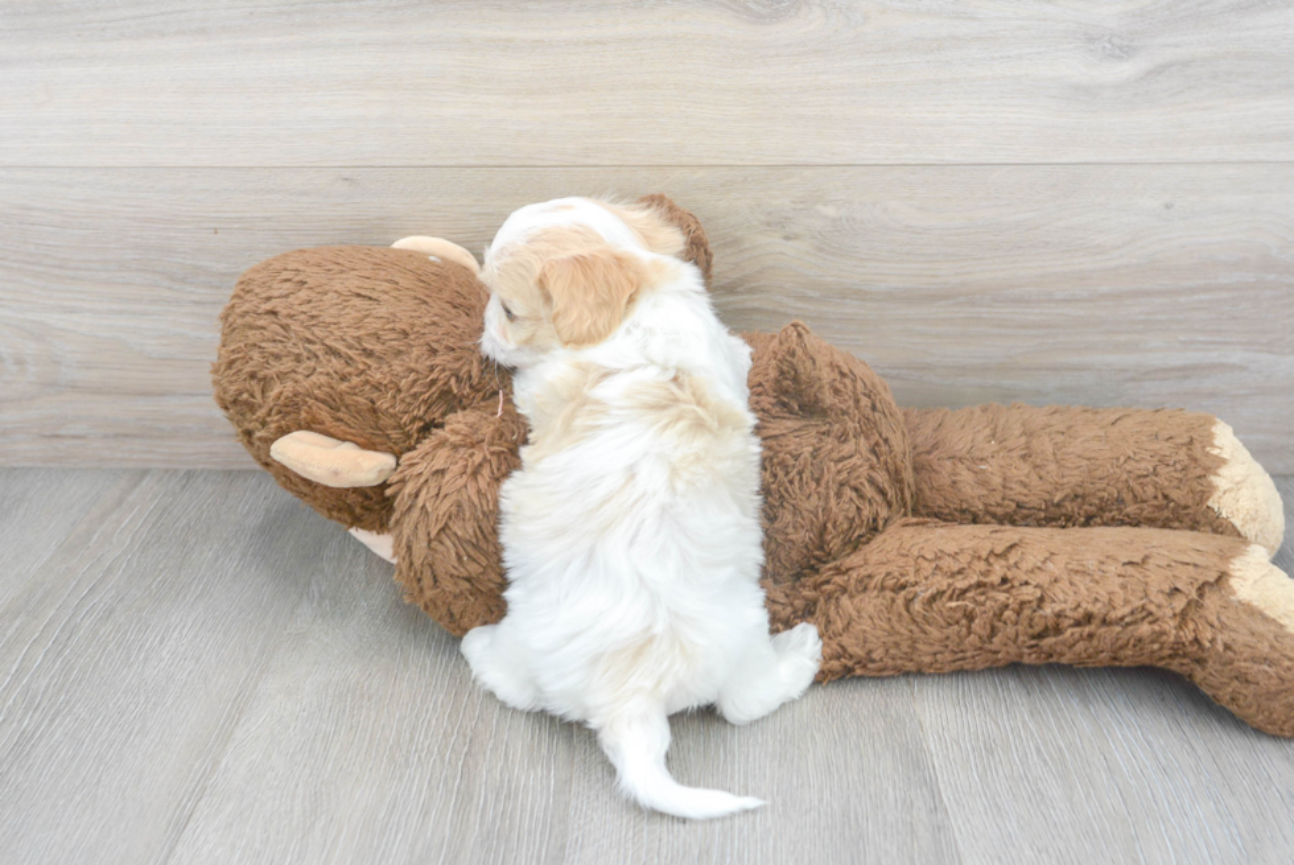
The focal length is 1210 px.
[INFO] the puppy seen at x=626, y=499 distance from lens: 51 cm
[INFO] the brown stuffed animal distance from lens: 57 cm
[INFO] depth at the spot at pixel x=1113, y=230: 64 cm
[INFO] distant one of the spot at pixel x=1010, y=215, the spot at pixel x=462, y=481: The spot at pixel x=1010, y=215
